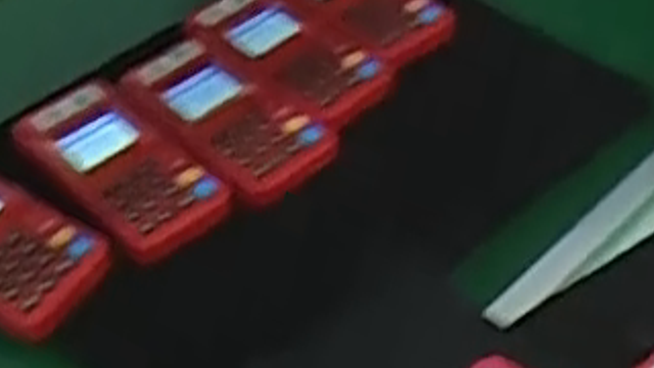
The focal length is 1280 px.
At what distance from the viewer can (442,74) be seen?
791mm

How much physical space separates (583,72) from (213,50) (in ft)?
0.718

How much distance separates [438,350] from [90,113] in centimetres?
26.0

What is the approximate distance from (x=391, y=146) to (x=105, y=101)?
20.6 centimetres

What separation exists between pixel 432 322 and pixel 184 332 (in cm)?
12.9

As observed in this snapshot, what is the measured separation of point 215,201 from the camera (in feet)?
2.155

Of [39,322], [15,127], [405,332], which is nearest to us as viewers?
[405,332]

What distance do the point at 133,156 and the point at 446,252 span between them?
18.5 cm

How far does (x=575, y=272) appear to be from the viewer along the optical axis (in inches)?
23.94

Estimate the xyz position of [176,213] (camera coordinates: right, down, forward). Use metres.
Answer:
(-0.077, 0.015, 0.656)

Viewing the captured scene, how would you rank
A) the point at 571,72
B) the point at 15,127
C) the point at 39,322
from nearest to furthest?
the point at 39,322 → the point at 15,127 → the point at 571,72

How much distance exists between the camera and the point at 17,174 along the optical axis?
0.674 m

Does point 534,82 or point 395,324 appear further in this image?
point 534,82

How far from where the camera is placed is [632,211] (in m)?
0.630

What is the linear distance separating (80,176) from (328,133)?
0.135 metres

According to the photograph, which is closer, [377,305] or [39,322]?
[377,305]

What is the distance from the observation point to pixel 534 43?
2.486 feet

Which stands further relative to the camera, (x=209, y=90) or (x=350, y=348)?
(x=209, y=90)

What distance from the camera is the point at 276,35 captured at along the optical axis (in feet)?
2.446

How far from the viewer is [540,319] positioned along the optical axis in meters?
0.588

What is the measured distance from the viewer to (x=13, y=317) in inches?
24.47

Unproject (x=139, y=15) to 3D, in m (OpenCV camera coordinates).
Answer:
(-0.156, -0.141, 1.058)

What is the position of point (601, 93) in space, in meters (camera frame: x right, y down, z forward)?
(0.161, -0.054, 0.764)
